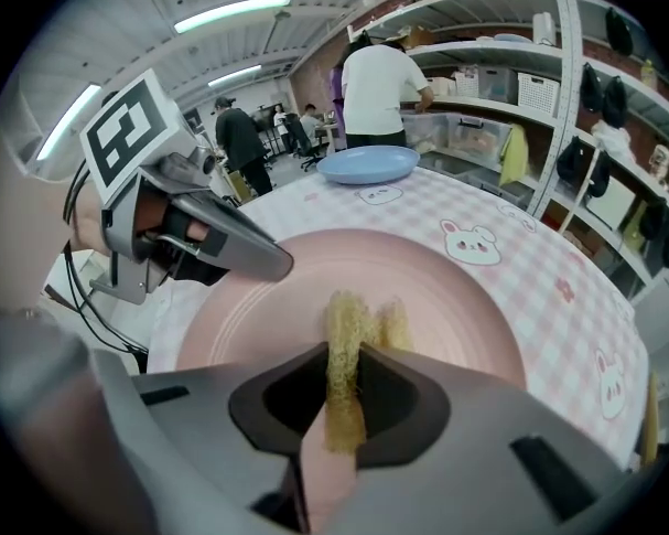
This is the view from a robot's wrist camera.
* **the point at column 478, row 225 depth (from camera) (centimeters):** 18.5
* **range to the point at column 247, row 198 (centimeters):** 235.4
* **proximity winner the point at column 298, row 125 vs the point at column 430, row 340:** point at column 430, row 340
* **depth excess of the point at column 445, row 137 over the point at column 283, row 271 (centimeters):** 74.2
